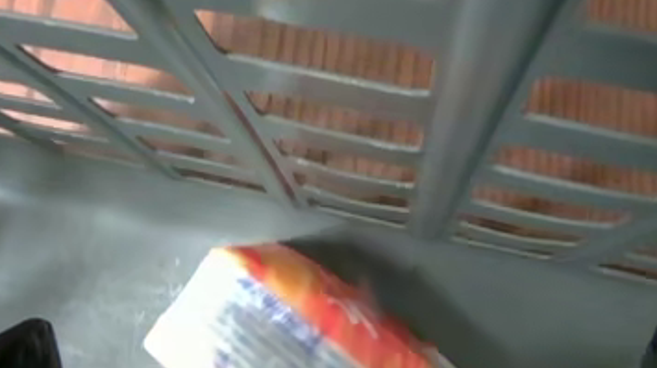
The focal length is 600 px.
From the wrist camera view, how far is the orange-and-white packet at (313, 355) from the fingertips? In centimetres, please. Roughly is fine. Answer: 3 centimeters.
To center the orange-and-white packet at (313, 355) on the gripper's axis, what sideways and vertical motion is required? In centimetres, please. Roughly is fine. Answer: 1 centimeter to the left / 2 centimeters down.
